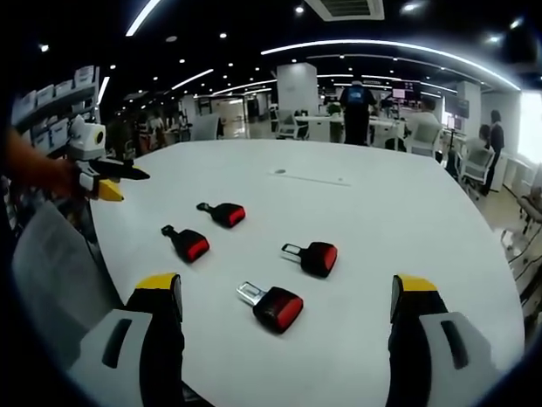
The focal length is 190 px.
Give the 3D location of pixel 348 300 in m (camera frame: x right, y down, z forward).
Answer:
(0.105, 0.135, 0.213)

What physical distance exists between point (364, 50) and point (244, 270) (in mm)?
5512

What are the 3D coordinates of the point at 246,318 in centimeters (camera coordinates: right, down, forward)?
(-3.3, 15.0, 20.8)

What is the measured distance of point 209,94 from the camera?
521.4 cm

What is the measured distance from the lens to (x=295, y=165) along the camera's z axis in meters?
0.736

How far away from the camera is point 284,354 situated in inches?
6.28

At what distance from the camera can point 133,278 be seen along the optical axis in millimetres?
258

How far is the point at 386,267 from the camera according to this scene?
24.9cm

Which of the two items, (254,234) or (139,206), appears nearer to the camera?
(254,234)

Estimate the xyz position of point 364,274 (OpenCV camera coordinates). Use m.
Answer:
(0.144, 0.113, 0.248)

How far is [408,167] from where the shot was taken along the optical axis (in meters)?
0.665

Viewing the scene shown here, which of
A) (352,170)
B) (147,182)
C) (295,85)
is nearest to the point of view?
(352,170)

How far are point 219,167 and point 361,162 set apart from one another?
640mm

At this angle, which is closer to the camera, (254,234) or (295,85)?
(254,234)

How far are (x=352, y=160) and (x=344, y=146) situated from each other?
315 mm

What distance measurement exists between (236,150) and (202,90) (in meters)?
5.896

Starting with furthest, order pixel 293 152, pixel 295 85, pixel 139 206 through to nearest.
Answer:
pixel 295 85
pixel 293 152
pixel 139 206

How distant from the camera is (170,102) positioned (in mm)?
4631

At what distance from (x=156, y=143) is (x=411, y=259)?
5491mm

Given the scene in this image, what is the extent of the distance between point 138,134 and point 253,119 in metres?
3.423

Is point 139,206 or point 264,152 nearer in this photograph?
point 139,206

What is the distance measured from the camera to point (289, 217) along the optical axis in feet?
1.353

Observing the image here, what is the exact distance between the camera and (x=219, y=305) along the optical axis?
22.7 cm
